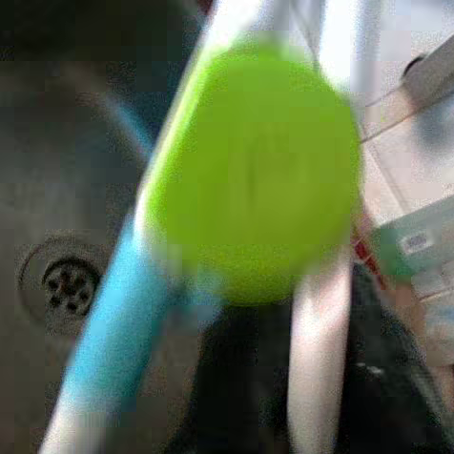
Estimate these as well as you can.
(1) Between the sink drain and the image centre, which has the smaller pixel x-coordinate, the centre or the object?
a: the object
b: the centre
Solution: a
(2) Does the sink drain fall inside the right half of the frame?
a: yes
b: no
Solution: b
(3) Which side of the image, right or left, is nearer to the sink basin seen at (55, 131)?
a: right
b: left
Solution: b
